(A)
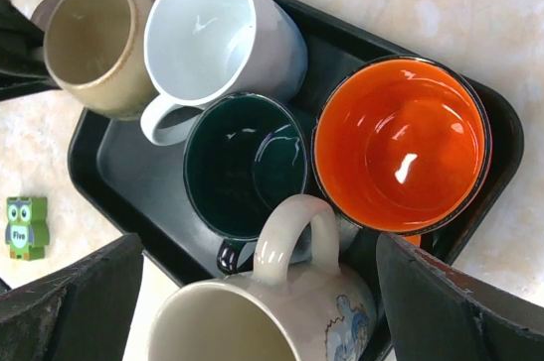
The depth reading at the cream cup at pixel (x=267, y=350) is 9.9 inches.
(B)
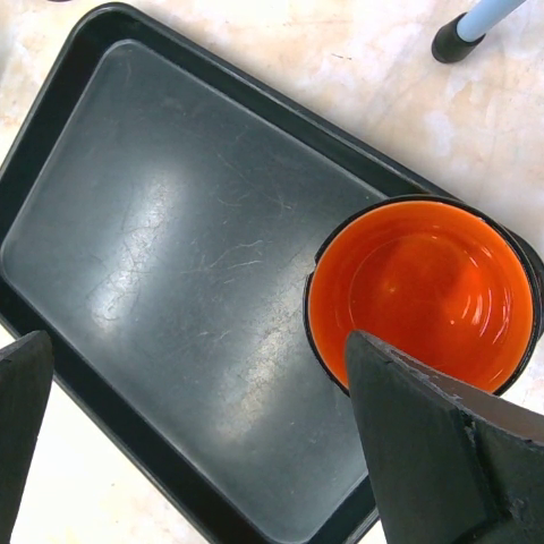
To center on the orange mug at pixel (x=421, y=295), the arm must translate right.
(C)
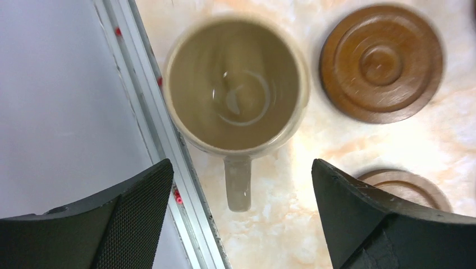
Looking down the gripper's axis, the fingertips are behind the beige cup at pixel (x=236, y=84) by 4.0 inches.
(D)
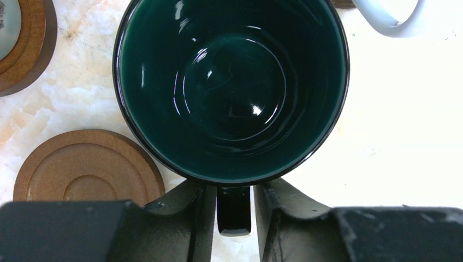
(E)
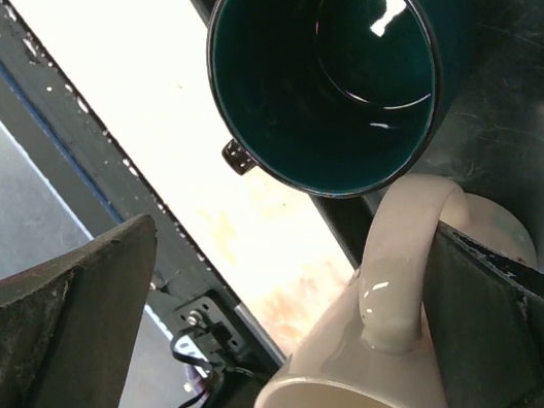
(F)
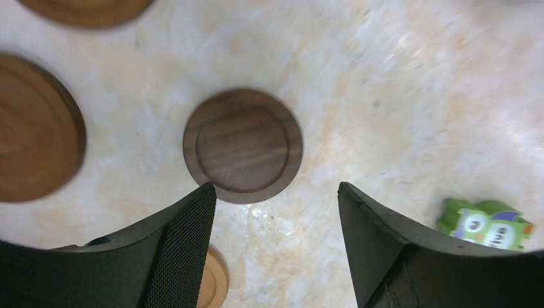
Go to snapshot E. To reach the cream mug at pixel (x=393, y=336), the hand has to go right.
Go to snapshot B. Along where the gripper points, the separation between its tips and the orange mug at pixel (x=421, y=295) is 3.2 inches.
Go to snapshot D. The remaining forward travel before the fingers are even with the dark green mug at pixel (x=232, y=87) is 1.1 inches.
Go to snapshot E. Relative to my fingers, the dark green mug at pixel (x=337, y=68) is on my right.
